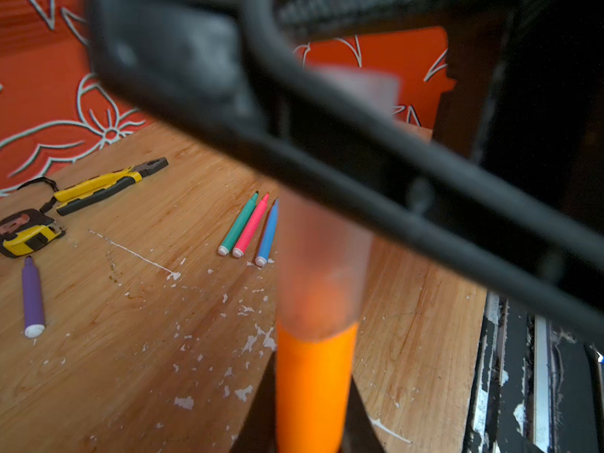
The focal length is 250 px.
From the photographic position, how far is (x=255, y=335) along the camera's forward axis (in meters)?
0.288

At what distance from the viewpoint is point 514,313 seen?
30.5cm

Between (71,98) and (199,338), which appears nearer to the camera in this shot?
(199,338)

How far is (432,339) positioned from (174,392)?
27.4 centimetres

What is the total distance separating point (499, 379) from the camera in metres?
0.263

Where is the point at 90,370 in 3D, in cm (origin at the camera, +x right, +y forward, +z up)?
(-21.8, 26.6, -13.8)

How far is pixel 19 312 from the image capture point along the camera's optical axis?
30.3cm

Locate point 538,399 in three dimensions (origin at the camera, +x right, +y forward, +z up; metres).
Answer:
(0.228, 0.251, -0.156)

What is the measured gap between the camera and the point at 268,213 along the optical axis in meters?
0.402

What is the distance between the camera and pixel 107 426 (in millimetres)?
238

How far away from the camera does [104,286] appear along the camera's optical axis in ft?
1.066

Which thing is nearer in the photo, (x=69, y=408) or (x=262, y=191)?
(x=69, y=408)

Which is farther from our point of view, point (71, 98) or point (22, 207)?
point (71, 98)

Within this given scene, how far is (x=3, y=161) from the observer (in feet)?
1.426

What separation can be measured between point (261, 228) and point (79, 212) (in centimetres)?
29.8

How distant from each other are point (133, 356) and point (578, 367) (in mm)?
465

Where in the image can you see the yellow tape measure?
(24,235)

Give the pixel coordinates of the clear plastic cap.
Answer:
(320, 266)

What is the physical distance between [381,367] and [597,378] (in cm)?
21.4
